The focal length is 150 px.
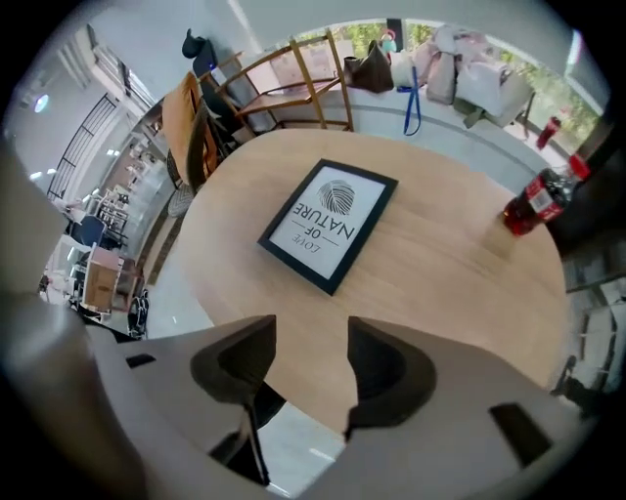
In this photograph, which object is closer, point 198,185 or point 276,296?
point 276,296

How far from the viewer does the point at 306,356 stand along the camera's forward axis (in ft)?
0.59

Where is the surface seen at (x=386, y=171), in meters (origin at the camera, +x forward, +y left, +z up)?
(0.231, -0.130, 0.136)

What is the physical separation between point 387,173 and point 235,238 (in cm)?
31.7

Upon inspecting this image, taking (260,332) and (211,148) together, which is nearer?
(260,332)

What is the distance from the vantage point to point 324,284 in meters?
0.19

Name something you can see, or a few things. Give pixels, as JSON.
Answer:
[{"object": "bottle", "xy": [533, 203]}]

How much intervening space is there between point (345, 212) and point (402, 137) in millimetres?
827

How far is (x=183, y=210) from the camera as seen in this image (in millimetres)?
559

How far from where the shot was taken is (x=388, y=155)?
240 millimetres

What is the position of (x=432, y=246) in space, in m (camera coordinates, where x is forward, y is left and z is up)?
(0.174, -0.166, 0.002)

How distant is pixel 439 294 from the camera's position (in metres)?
0.15

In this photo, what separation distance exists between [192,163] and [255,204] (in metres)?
0.40

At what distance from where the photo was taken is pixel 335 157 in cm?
27.4

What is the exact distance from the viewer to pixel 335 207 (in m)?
0.23

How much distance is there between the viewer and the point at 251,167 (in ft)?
1.16

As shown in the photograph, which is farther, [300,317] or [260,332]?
[300,317]

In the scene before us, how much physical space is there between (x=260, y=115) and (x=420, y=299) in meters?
1.64
